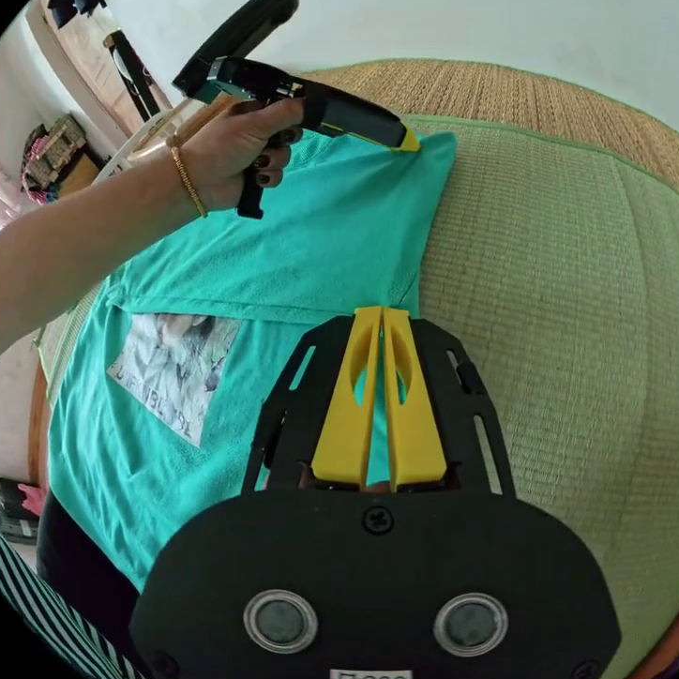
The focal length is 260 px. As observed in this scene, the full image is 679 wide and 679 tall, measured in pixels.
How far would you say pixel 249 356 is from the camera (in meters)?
0.26

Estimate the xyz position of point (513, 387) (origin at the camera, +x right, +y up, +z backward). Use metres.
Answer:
(0.132, -0.040, -0.172)

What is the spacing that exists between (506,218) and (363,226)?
6.09 inches

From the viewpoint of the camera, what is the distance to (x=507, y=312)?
19.0 cm

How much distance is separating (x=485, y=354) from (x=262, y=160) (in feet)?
0.80

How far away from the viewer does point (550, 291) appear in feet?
0.59

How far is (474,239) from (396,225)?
0.270 ft

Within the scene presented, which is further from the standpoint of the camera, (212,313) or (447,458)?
(212,313)

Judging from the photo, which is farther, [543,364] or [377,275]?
[377,275]

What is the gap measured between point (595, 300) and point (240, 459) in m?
0.36

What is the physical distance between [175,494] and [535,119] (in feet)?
2.30

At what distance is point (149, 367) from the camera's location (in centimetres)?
31.1

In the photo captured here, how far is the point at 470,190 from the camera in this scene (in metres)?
0.24

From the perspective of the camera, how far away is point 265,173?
19.0 cm

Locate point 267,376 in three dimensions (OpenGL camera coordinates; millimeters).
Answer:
(-69, -36, -246)

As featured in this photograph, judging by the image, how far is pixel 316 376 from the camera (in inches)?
3.40

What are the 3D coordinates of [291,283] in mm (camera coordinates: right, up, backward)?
(-52, 58, -273)

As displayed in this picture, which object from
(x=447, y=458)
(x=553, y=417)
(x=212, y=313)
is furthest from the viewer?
(x=212, y=313)

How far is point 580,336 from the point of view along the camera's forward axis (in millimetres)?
159

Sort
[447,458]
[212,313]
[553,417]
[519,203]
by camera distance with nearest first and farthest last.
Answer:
[447,458] < [553,417] < [519,203] < [212,313]

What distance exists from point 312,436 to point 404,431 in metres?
0.03

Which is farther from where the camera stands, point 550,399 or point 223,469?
point 223,469

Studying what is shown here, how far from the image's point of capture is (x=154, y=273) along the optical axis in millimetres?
377
